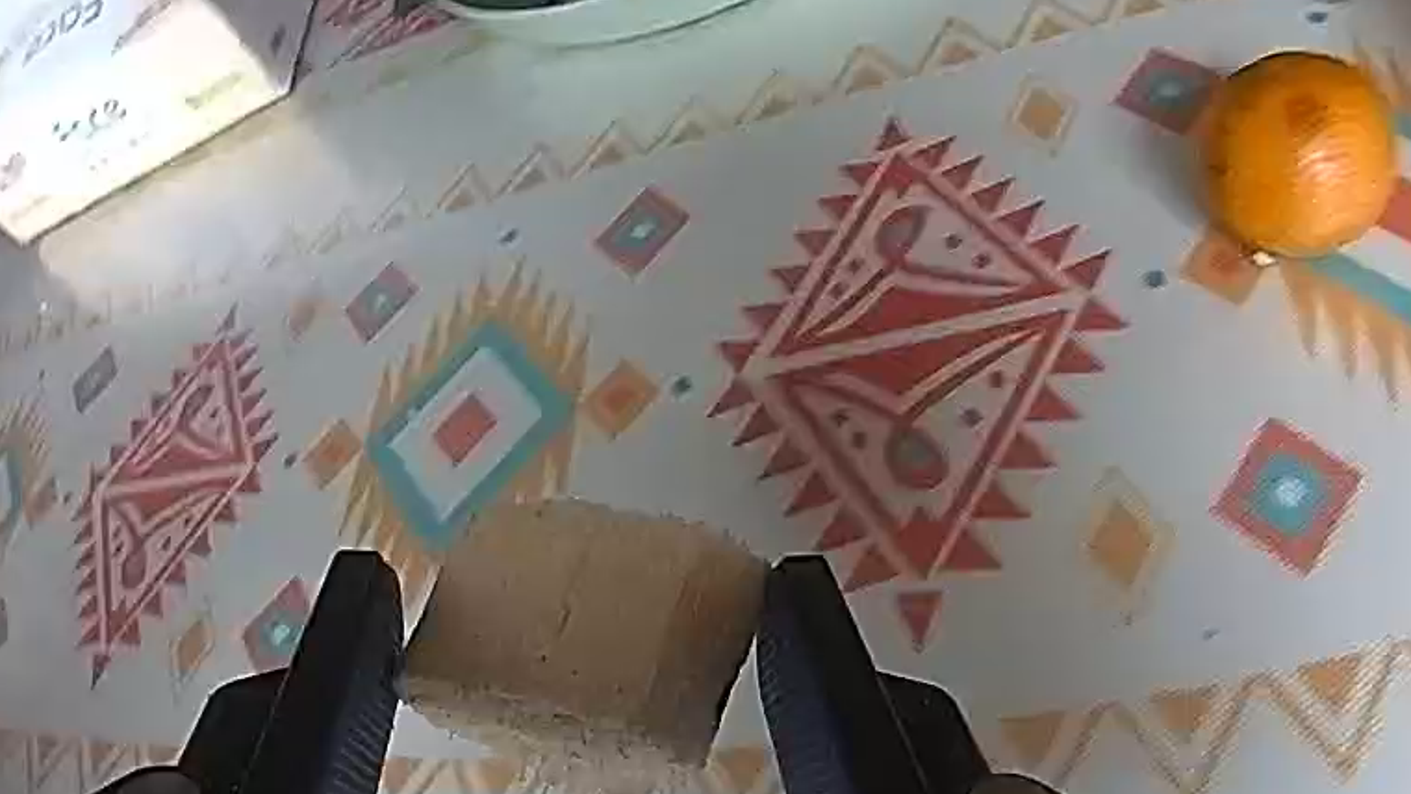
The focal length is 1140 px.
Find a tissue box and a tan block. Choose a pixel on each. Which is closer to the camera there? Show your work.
Tissue box: at (169, 49), depth ≈ 36.0 cm
Tan block: at (581, 635), depth ≈ 11.3 cm
Comparison: 11.3 < 36.0
Answer: tan block
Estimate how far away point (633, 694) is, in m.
0.109
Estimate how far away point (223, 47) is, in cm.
36.1
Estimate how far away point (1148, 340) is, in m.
0.165
